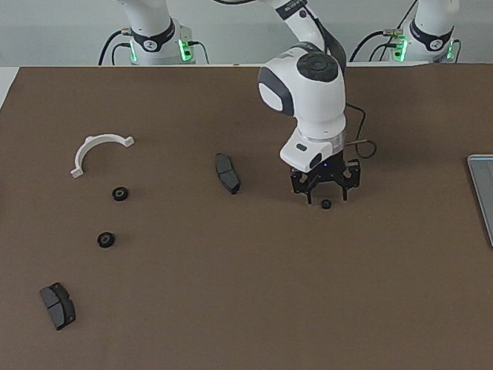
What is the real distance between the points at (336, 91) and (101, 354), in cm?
61.9
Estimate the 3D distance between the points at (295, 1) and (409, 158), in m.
0.463
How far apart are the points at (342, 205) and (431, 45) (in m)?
0.607
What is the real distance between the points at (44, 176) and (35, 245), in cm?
16.8
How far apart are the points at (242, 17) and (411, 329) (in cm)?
142.1
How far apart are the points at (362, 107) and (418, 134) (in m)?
0.158
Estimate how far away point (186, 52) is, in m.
1.398
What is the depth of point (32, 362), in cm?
79.6
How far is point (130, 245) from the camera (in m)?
0.929
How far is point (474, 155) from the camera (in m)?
1.074
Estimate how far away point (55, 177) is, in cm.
102.0
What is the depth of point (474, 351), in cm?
82.3
